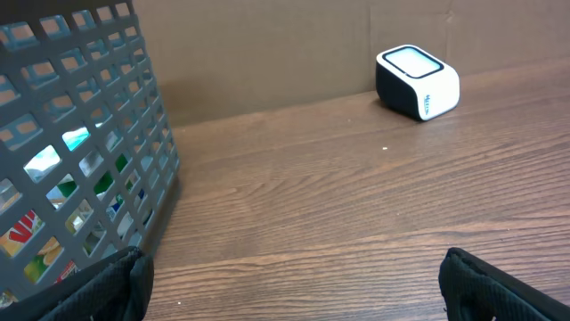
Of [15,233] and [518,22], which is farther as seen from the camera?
[518,22]

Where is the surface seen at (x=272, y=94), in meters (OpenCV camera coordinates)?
(-0.030, -0.142, 0.609)

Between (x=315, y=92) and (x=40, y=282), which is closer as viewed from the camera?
(x=40, y=282)

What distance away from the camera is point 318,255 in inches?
11.25

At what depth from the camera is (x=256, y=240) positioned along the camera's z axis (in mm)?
317

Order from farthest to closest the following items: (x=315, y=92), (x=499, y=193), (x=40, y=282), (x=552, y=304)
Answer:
(x=315, y=92) → (x=499, y=193) → (x=40, y=282) → (x=552, y=304)

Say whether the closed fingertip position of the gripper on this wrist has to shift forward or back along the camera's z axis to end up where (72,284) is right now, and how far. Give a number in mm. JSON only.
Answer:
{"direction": "back", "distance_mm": 27}

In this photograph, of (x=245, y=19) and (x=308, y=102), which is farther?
(x=308, y=102)

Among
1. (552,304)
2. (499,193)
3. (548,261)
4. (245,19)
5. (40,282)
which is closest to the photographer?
(552,304)

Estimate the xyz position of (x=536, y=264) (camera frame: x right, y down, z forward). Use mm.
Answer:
(208, 86, 238)

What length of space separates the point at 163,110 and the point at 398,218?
312 mm

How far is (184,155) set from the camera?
0.52 meters

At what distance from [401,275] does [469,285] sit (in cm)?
19.5

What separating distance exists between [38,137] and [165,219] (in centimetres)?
21.1

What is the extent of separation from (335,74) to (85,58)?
1.483ft

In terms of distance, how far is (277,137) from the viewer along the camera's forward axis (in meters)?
0.51

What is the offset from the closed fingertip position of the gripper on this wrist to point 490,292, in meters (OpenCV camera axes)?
(0.051, -0.002, -0.026)

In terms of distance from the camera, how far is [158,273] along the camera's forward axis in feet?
1.00

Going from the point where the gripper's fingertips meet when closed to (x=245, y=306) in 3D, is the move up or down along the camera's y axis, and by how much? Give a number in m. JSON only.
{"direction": "down", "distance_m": 0.095}

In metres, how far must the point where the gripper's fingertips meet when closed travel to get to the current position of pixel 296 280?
0.19

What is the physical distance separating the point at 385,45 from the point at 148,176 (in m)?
0.48

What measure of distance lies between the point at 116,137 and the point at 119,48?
90 mm

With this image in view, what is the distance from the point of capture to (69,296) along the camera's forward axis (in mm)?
64

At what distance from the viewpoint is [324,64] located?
0.58 m

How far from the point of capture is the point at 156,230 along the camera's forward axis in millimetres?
341

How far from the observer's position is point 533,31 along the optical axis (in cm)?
54.4

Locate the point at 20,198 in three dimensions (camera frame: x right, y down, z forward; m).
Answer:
(-0.153, 0.021, 0.165)
